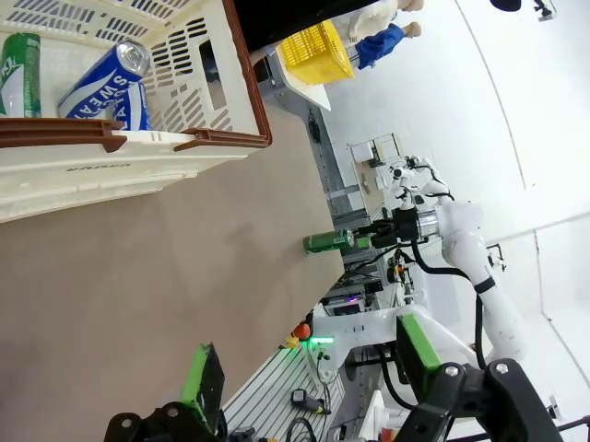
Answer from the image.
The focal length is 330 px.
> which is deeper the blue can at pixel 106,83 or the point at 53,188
The blue can at pixel 106,83.
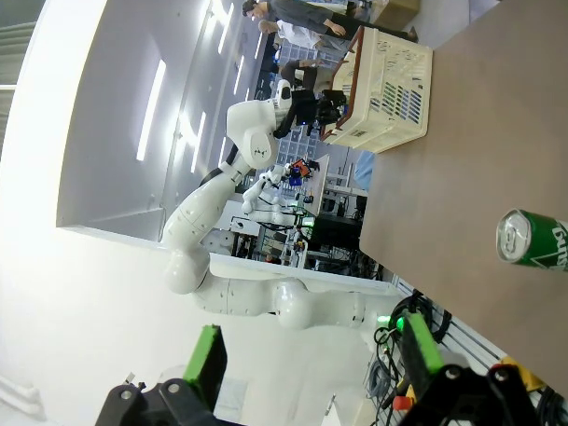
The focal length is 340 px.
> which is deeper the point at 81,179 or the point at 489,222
The point at 81,179.
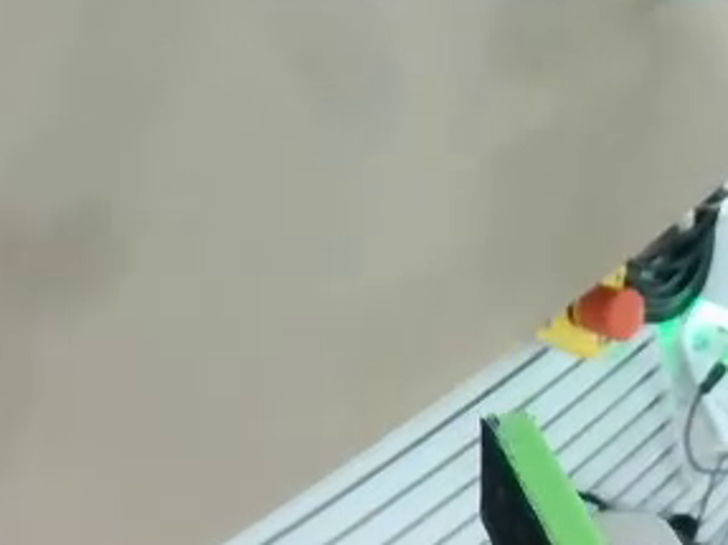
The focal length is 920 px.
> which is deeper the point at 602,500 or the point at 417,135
The point at 602,500.
